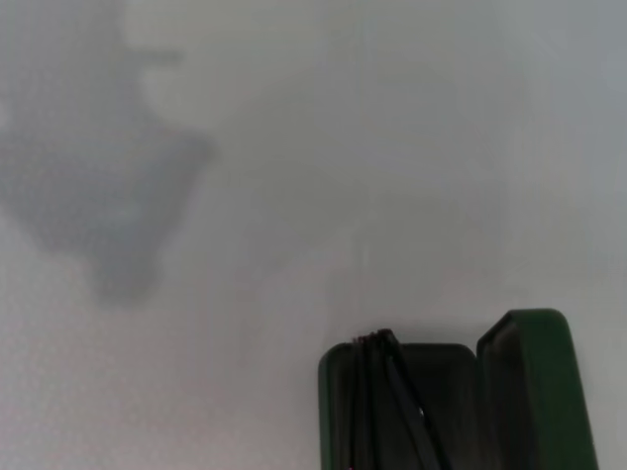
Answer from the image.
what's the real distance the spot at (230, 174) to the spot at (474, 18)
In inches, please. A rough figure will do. 6 in
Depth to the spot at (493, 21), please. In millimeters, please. 314 mm
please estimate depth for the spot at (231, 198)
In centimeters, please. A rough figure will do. 25 cm
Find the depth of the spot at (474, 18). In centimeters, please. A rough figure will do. 31 cm
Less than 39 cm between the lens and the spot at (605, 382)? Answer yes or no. Yes
